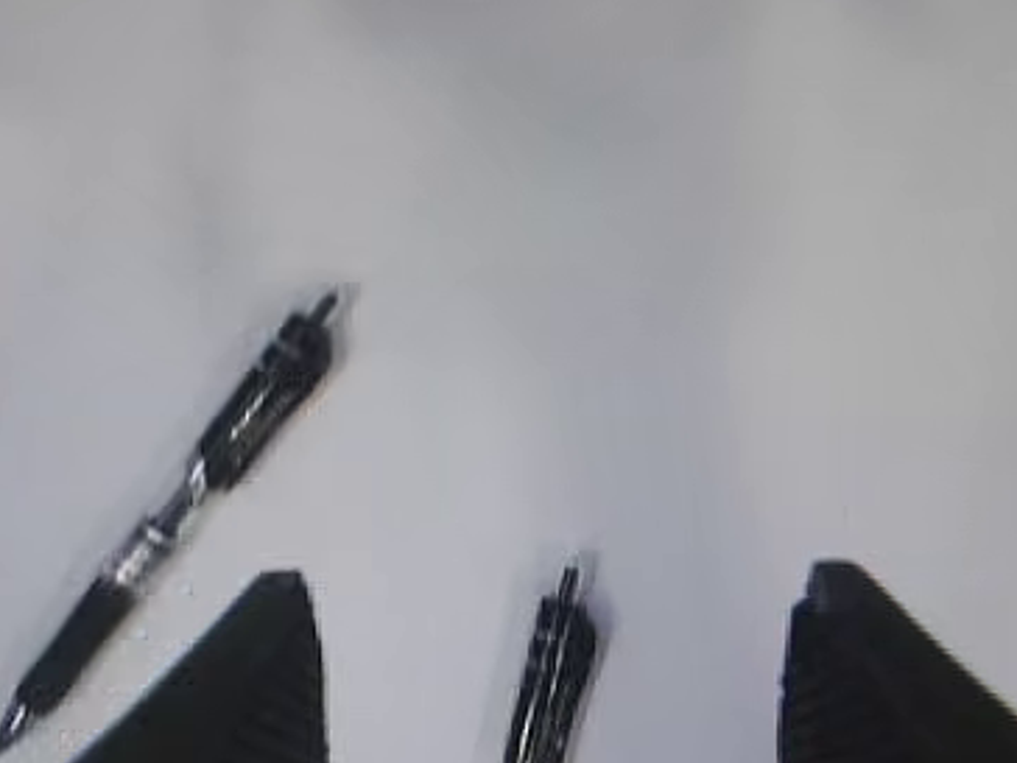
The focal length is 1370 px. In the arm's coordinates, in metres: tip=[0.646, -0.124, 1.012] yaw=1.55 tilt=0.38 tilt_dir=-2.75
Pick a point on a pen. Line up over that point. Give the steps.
Pen: pixel (291, 364)
Where the gripper would land: (668, 355)
Gap right in the picture ≈ -0.094 m
Gap up in the picture ≈ -0.003 m
Picture right, in the arm's axes = (cos(yaw), sin(yaw)) = (cos(1.55), sin(1.55)) = (0.021, 1.000)
Picture up, in the arm's axes = (-sin(yaw), cos(yaw)) = (-1.000, 0.021)
Move = gap right × picture right + gap up × picture up = -0.094 × (0.021, 1.000) + (-0.003) × (-1.000, 0.021) = (0.001, -0.094) m
New position = tip + move = (0.646, -0.124) + (0.001, -0.094) = (0.647, -0.218) m
Distance to move = √(0.001² + (-0.094)²) = 0.094 m
Lined up already (within 0.02 m)? 0.094 ≥ 0.02, so no
